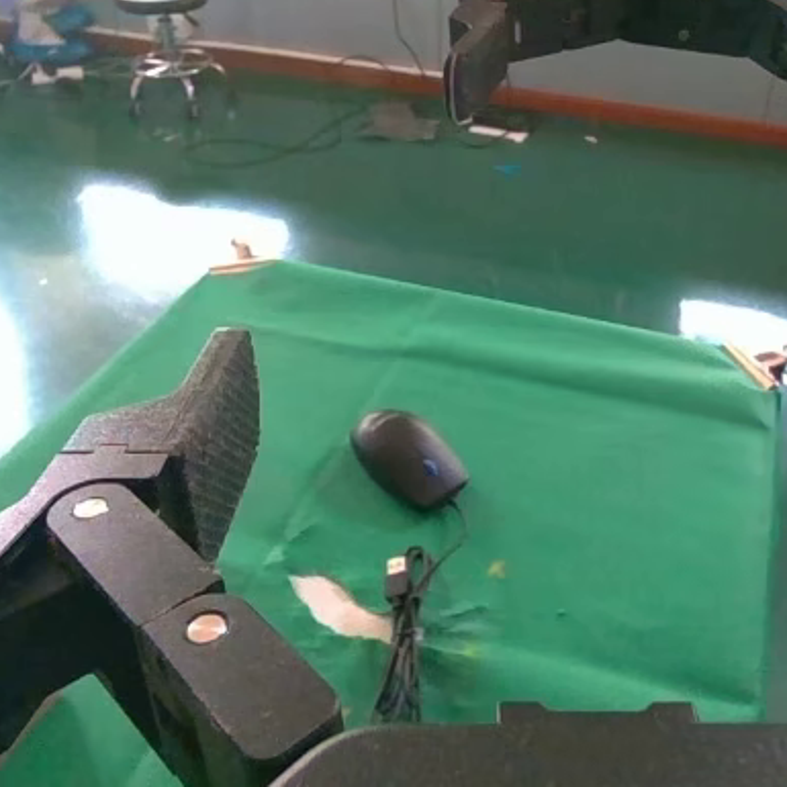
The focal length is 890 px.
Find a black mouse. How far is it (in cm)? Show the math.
Position in the image: (411, 454)
Edge pixels: (364, 415), (451, 502)
Apparent span = sqrt((451 - 364)^2 + (502 - 415)^2) = 123 px
True span: about 9.6 cm
Distance = focal length * true span / apparent span = 890 * 9.6 / 123 = 69.5 cm
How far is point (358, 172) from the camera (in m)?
2.551
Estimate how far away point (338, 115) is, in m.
2.889
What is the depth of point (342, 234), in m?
2.252
